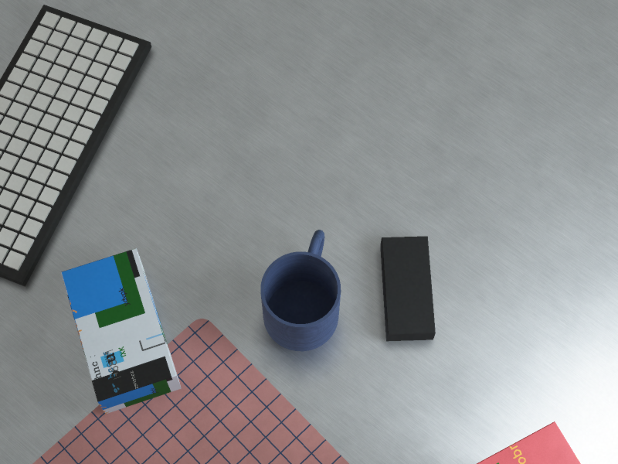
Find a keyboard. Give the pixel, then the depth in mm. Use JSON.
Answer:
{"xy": [55, 124], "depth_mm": 1192}

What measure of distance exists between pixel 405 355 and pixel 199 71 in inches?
15.16

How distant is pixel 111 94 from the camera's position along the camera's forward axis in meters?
1.208

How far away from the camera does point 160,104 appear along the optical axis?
122.2 centimetres

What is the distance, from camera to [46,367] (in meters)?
1.108

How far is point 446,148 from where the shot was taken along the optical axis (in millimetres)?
1202

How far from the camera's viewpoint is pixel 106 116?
1200 mm

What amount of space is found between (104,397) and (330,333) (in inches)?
8.81

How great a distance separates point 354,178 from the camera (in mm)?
1188

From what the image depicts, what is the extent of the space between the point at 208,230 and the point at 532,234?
1.091 feet

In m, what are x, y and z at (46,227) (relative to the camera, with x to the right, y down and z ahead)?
(-0.265, -0.004, 1.150)

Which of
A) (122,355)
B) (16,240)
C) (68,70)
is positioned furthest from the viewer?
(68,70)

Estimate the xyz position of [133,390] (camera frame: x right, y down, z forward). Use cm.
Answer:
(-16.3, 14.7, 105.2)

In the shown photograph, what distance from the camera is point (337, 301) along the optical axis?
1.055 meters

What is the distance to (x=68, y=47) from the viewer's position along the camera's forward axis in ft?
4.031

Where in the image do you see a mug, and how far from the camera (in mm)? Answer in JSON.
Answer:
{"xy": [301, 298], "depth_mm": 1132}

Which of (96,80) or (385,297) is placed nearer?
(385,297)

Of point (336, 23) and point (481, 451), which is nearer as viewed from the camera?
point (481, 451)

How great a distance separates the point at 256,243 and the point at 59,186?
0.210 m
